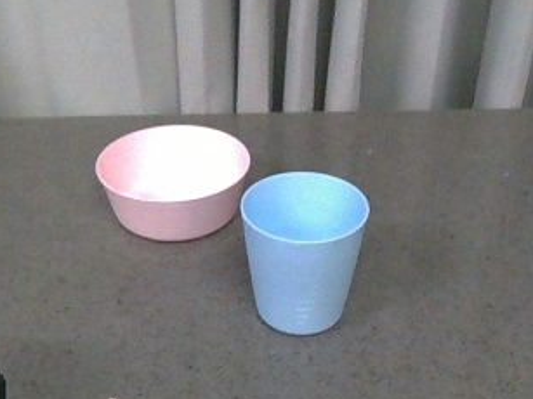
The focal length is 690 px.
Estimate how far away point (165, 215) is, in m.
0.51
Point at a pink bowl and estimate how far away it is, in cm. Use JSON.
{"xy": [174, 177], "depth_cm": 59.7}
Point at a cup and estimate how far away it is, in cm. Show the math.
Pixel: (302, 217)
Opposite edges: (276, 328), (313, 173)
Size in the image = √((313 − 276)² + (328 − 173)²) = 159 px
Real size ≈ 10.2 cm
Depth = focal length × real size ÷ size in the image = 690 × 10.2 ÷ 159 = 44.3 cm
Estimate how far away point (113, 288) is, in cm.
48.3
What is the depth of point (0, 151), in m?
0.66
